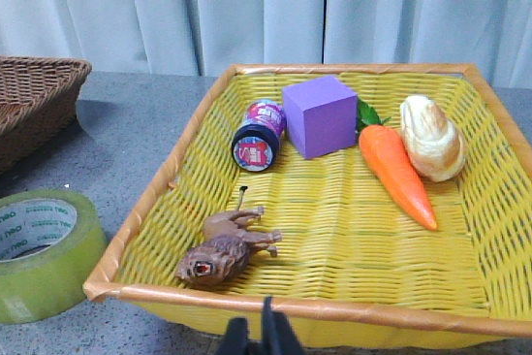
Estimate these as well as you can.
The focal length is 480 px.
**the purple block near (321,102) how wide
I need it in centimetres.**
~7.7 cm.

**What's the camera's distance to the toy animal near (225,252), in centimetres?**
~33.9 cm.

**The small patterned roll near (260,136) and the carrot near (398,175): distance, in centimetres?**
~13.6 cm.

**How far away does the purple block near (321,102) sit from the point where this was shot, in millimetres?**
~477 mm.

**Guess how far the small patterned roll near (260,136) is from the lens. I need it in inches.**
~18.4 in.

